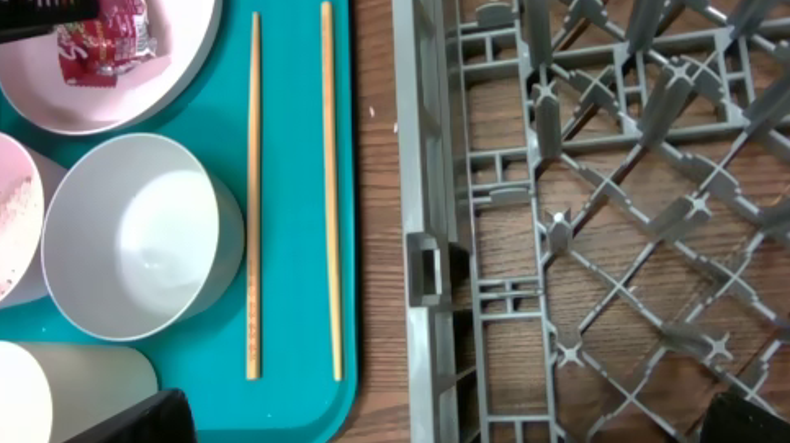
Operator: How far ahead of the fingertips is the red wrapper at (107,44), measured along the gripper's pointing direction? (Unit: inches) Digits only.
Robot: 11.4
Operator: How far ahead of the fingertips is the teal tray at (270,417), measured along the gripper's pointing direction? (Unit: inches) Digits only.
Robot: 6.6
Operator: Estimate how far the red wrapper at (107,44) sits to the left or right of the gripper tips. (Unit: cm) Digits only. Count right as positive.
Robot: -22.3
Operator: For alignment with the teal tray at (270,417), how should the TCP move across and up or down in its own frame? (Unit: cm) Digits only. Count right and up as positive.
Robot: (-10.6, -16.6)
